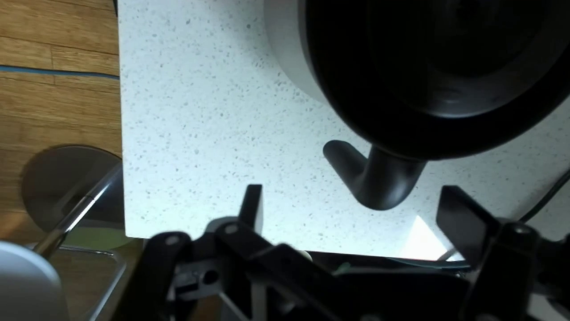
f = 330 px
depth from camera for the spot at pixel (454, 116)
I'd say 14.2 centimetres.
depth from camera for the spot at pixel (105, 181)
I'd say 131.9 centimetres.
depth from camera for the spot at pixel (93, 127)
I'd say 123.8 centimetres.
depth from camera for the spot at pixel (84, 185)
I'd say 132.8 centimetres.
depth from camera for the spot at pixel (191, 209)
I'd say 35.1 centimetres.
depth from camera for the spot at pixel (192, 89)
I'd say 30.0 centimetres.
